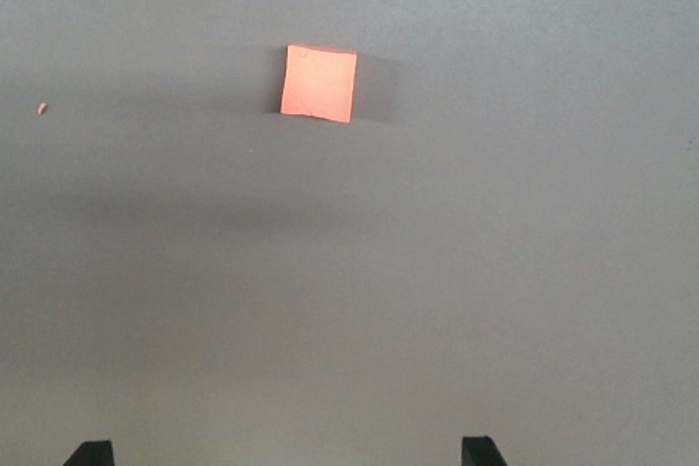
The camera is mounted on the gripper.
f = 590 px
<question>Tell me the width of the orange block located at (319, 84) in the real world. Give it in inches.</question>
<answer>2.4 in</answer>
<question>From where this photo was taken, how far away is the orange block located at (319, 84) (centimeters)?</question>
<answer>52.7 cm</answer>
